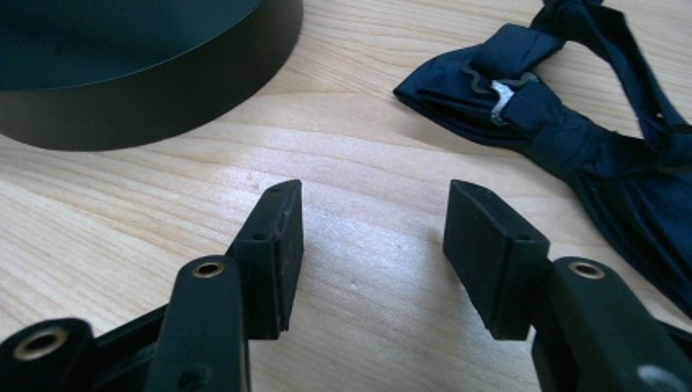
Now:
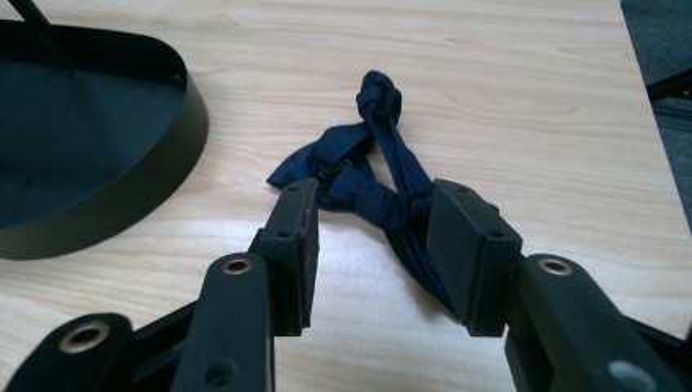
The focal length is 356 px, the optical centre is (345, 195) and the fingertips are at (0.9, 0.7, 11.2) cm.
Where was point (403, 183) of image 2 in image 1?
[653, 110]
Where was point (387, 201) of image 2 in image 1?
[595, 137]
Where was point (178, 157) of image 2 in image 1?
[265, 45]
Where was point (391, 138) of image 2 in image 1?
[624, 45]
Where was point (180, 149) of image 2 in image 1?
[267, 35]
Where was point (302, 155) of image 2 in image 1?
[454, 61]
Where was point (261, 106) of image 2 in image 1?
[373, 0]
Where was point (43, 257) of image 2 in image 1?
[78, 148]
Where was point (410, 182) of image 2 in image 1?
[665, 108]
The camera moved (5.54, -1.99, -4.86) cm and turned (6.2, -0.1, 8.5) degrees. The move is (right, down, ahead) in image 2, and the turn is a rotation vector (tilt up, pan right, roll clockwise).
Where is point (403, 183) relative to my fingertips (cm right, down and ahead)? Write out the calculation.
Match in image 1: (653, 110)
Lens distortion: small
Without the rotation = (653, 110) rotated by (-6.2, 0.1, -8.5) degrees = (633, 106)
Shift in x = 633 − 403 = 230 px
Pixels from centre = 633 − 345 = 288 px
Depth = (focal length × move right − pixels from centre × move ahead) / shift = (356 × 5.54 − 288 × (-4.86)) / 230 = (1972.24 − (-1399.68)) / 230 = 3371.92 / 230 = 14.7 cm
Right of the camera = (x − centre x) × depth / focal length = (403 − 345) × 14.7 / 356 = 2.4 cm
Down from the camera = (y − centre y) × depth / focal length = (183 − 195) × 14.7 / 356 = -0.5 cm
From the fingertips = (right, down, depth) − fingertips = (2.4, -0.5, 14.7) − (0.9, 0.7, 11.2) = (1.5, -1.2, 3.5) cm
Would the fingertips close on that exact spot? no
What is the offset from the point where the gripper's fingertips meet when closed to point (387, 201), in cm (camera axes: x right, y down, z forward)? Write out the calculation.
Match in image 1: (595, 137)
Lens distortion: small
Without the rotation = (595, 137) rotated by (-6.2, 0.1, -8.5) degrees = (583, 140)
Shift in x = 583 − 387 = 196 px
Pixels from centre = 583 − 345 = 238 px
Depth = (focal length × move right − pixels from centre × move ahead) / shift = (356 × 5.54 − 238 × (-4.86)) / 196 = (1972.24 − (-1156.68)) / 196 = 3128.92 / 196 = 16.0 cm
Right of the camera = (x − centre x) × depth / focal length = (387 − 345) × 16.0 / 356 = 1.9 cm
Down from the camera = (y − centre y) × depth / focal length = (201 − 195) × 16.0 / 356 = 0.3 cm
From the fingertips = (right, down, depth) − fingertips = (1.9, 0.3, 16.0) − (0.9, 0.7, 11.2) = (1.0, -0.4, 4.8) cm
Would the fingertips close on that exact spot? no
